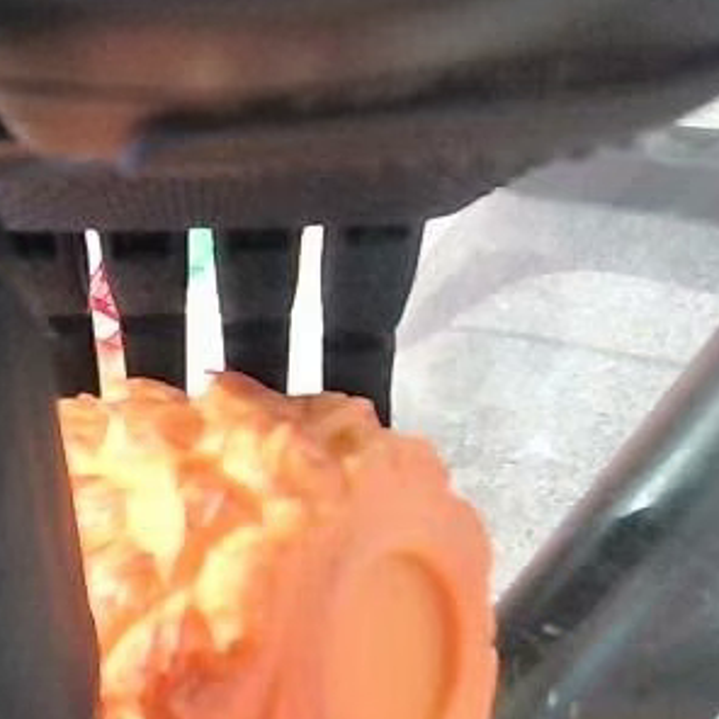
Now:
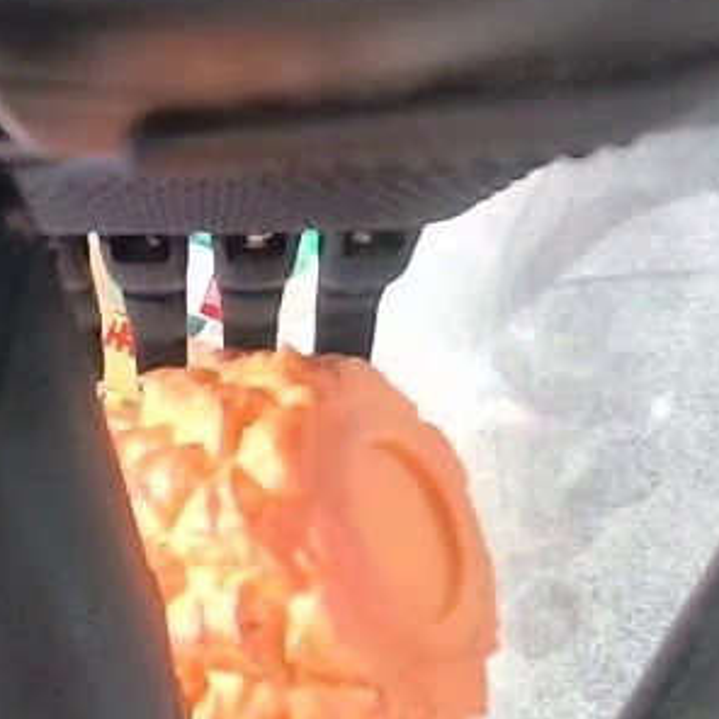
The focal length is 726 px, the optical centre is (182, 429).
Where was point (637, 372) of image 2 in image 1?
[498, 427]
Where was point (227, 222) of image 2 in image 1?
on the gripper
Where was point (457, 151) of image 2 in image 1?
on the gripper
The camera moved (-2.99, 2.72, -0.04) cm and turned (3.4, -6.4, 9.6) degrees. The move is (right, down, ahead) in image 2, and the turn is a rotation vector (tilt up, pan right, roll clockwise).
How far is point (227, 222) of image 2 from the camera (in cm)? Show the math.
In image 1: it moves with the camera, so can't triangulate
Depth ~ 7.4 cm
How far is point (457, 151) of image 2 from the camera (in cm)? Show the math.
In image 1: it moves with the camera, so can't triangulate
Depth ~ 5.6 cm
